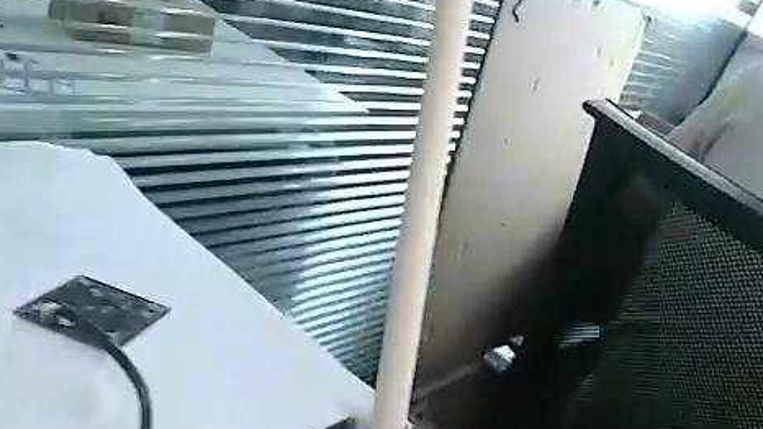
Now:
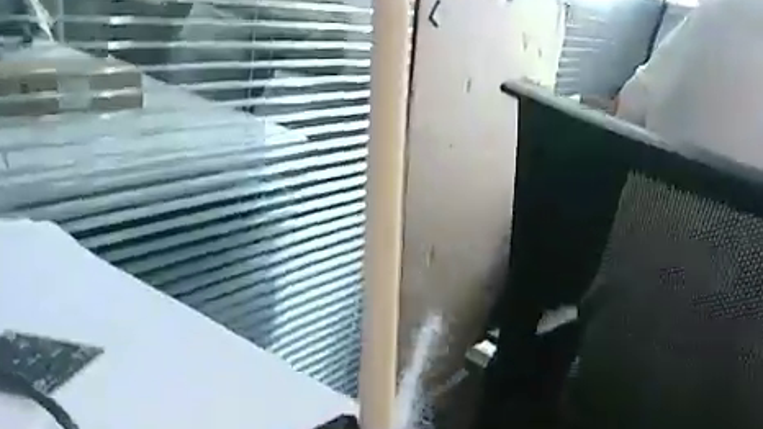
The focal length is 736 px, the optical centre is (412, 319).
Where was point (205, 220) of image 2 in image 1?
[248, 176]
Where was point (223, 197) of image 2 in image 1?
[269, 157]
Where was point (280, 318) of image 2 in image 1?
[305, 284]
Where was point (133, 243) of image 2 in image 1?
[176, 188]
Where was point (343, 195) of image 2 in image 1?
[388, 174]
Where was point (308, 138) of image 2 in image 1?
[364, 111]
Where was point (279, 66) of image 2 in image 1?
[346, 34]
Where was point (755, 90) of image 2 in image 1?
out of view
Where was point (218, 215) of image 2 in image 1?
[262, 174]
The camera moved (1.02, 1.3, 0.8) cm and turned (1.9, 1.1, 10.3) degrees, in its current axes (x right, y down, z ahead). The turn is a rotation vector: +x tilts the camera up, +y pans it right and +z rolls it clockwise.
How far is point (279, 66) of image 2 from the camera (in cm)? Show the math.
Match in image 1: (346, 34)
Lens distortion: small
With the camera's turn undone = (346, 34) rotated by (-1.9, -1.1, -10.3) degrees = (285, 78)
Disparity in y = 78 − 66 = 12 px
Pixels from centre = 78 − 319 = -241 px
Depth = (focal length × move down − pixels from centre × move ahead) ÷ disparity = (736 × 1.3 − (-241) × 0.8) ÷ 12 = (956.8 − (-192.8)) ÷ 12 = 1149.6 ÷ 12 = 95.8 cm
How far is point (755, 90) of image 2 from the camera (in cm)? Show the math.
Match in image 1: out of view, so can't triangulate
Depth by eye ≈ 64.9 cm
